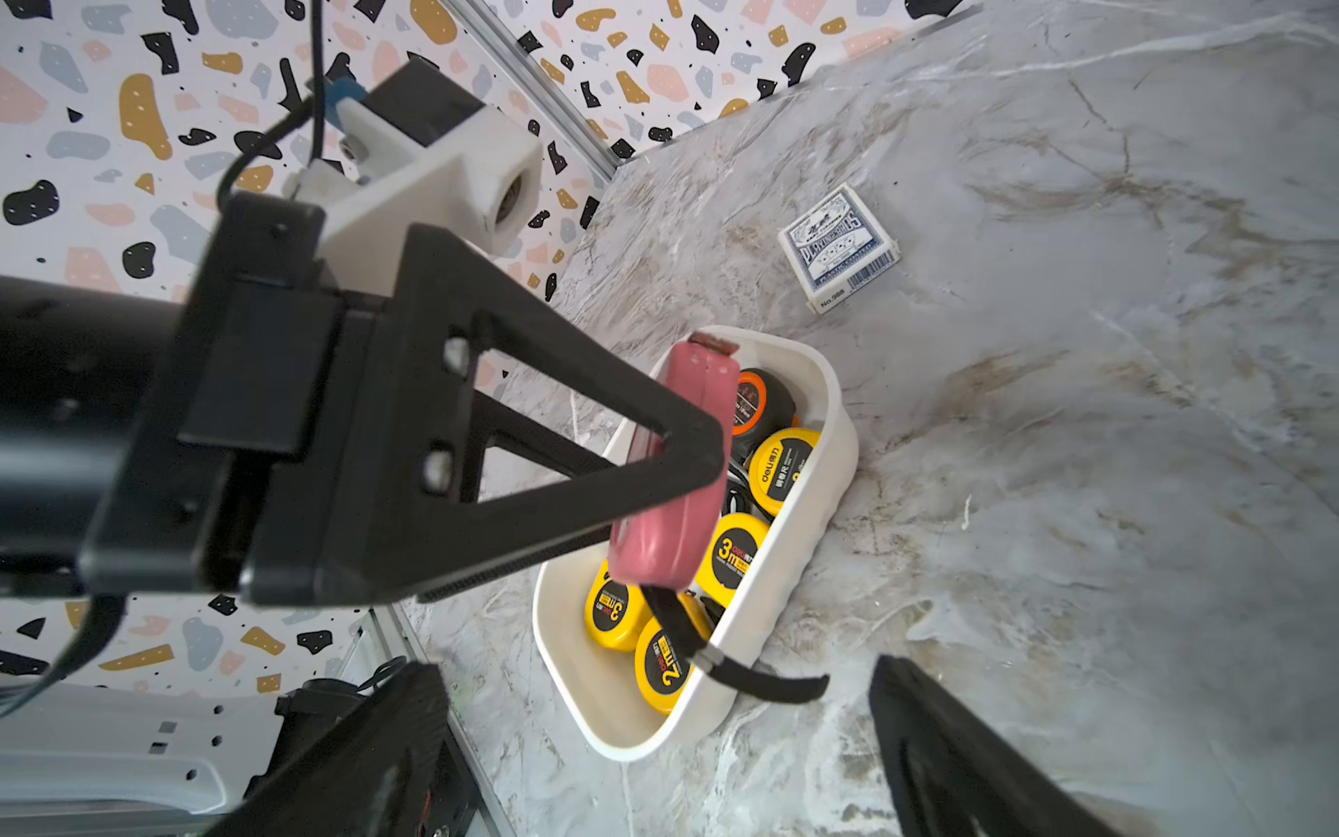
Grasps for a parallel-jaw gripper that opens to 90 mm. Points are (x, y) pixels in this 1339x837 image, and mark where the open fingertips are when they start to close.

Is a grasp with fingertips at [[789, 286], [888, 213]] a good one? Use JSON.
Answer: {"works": true}

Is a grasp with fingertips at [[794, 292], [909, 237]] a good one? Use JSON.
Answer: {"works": true}

